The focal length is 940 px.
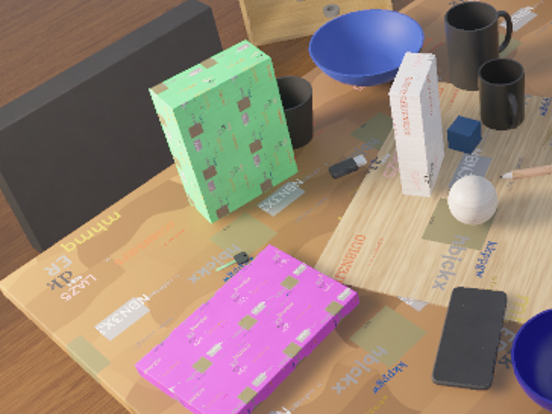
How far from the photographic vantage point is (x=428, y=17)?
1.622m

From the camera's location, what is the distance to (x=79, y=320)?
49.77 inches

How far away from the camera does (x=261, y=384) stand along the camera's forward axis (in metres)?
1.105

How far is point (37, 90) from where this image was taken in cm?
255.1

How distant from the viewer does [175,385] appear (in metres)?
1.129

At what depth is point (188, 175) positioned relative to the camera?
131.0 cm

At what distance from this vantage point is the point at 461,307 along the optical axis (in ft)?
3.731

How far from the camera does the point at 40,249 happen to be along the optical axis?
8.948 feet

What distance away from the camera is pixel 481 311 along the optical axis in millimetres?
1126
